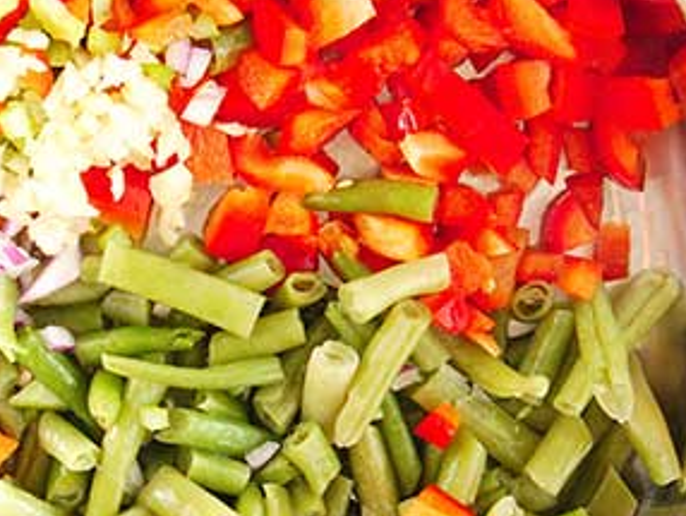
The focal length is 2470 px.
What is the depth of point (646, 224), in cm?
60.0
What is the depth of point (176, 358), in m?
0.586
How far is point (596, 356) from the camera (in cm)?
56.5
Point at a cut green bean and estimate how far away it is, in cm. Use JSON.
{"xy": [197, 373], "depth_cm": 57.7}
